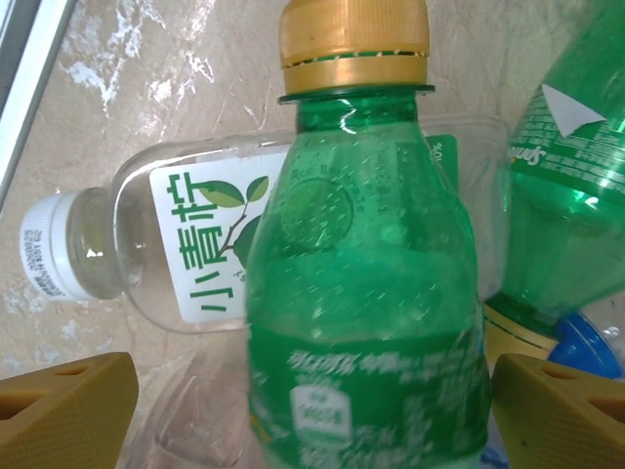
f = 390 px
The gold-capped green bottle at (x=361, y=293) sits 0.035 meters from the gripper's fingertips.
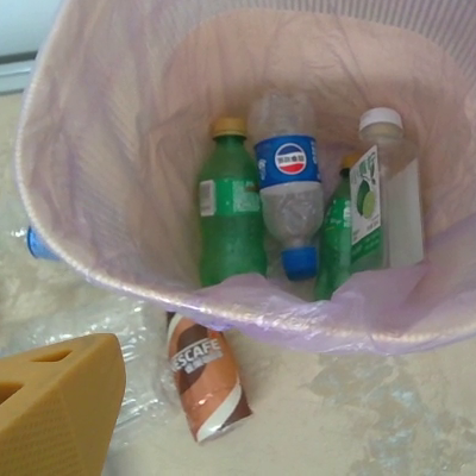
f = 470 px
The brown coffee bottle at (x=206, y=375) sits 0.339 meters from the gripper's fingertips.
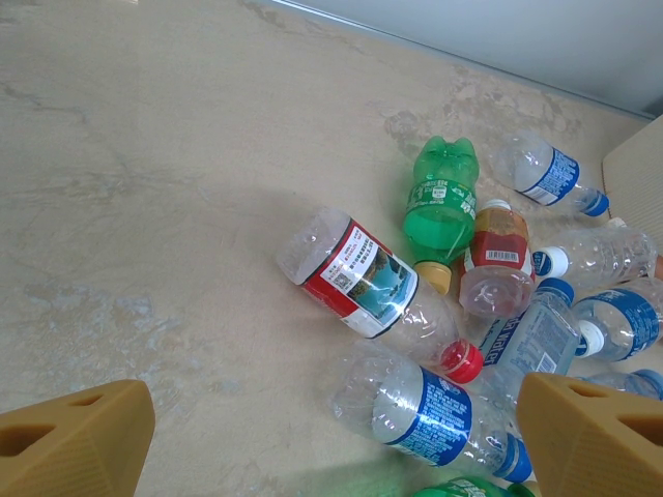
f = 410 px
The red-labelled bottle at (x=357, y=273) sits 0.174 meters from the gripper's fingertips.
